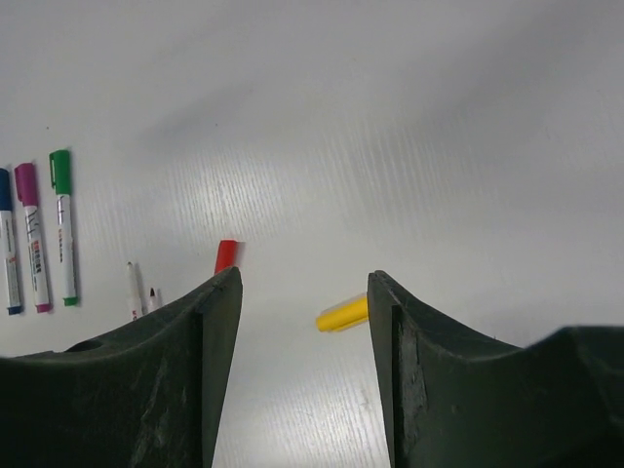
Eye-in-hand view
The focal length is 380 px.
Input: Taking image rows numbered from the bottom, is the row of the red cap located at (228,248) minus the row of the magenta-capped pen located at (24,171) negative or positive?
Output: Negative.
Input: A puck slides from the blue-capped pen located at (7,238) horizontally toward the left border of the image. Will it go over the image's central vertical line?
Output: No.
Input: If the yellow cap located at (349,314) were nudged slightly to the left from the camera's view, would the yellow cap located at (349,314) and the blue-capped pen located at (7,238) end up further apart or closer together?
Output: Closer together.
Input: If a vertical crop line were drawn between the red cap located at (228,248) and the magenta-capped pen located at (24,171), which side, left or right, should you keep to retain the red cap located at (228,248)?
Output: Right.
